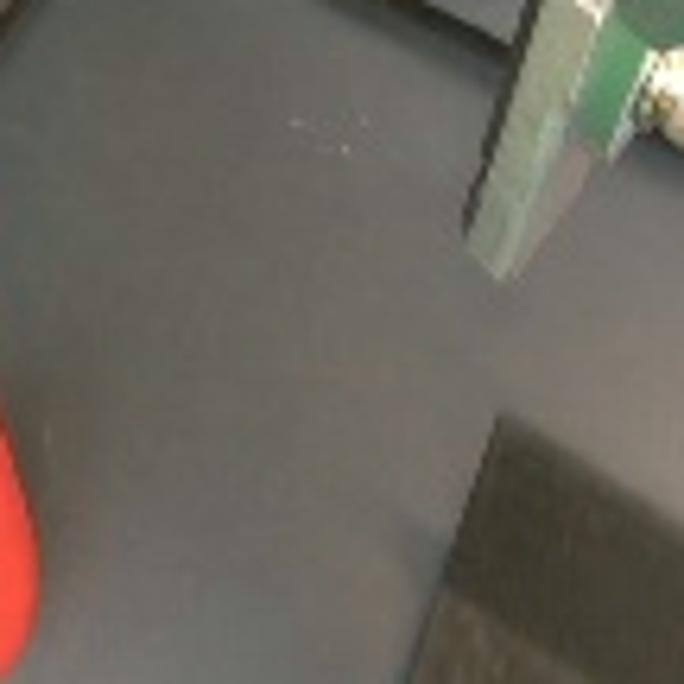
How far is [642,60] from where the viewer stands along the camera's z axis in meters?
0.11

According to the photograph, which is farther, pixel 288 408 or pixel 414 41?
pixel 414 41

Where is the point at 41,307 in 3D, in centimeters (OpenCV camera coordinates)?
(-9.8, -0.8, 31.6)

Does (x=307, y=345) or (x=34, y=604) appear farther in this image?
(x=307, y=345)

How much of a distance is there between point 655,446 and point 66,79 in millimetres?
218

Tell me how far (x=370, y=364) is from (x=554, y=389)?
0.06 metres

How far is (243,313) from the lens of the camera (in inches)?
12.67

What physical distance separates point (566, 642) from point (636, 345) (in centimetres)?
8.4

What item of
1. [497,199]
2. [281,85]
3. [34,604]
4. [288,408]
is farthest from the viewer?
[281,85]

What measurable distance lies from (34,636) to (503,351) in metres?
0.16

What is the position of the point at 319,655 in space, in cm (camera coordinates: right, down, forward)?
(-0.7, 6.4, 28.6)

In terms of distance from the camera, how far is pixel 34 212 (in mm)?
329

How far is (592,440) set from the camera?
318 mm

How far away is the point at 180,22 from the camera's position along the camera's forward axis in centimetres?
36.5

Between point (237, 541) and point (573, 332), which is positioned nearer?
point (237, 541)

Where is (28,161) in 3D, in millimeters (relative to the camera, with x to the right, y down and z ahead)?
(-110, -47, 335)

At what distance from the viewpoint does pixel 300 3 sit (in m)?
0.37

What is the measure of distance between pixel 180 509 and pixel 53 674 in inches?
1.94

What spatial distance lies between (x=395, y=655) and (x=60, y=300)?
132mm

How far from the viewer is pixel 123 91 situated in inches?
13.82

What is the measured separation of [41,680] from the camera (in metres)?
0.27

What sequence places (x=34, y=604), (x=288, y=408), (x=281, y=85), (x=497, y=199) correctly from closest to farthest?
(x=497, y=199)
(x=34, y=604)
(x=288, y=408)
(x=281, y=85)

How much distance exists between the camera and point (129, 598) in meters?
0.28
